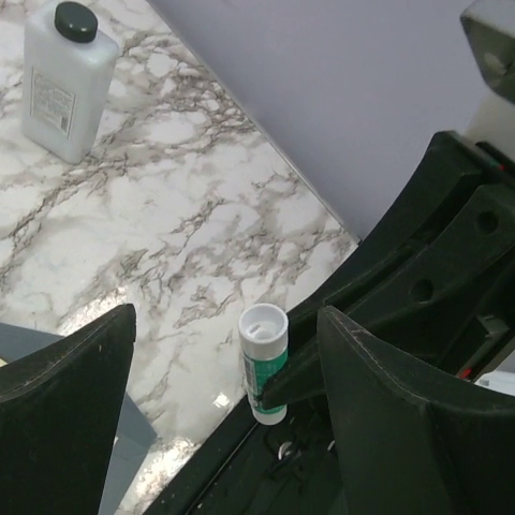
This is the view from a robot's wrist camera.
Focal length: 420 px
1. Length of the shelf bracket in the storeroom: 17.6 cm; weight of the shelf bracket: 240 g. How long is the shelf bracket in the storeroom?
The shelf bracket is 17.6 cm long.
2. How far in front of the tool tip does the black cap near column 76, row 21 sit along the tool axis, ignoring sideways offset in centimeters? Just the number.
31.5
3. Is the gripper to the left of the black cap near column 76, row 21 in the image? Write 1 for yes and 0 for no.
0
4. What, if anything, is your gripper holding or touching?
A dark finger appears to be touching a small green-and-white tube that looks like a glue stick.
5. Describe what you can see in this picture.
Dark gripper fingers are over a marble-patterned surface, with an upright green-and-white tube near them, a pale bottle with a dark cap at the upper left, and part of a grey object at the lower left.
6. How far is the upright green-and-white glue stick near column 262, row 359 from where the picture was taken in centimeters? Just the number.
16.6
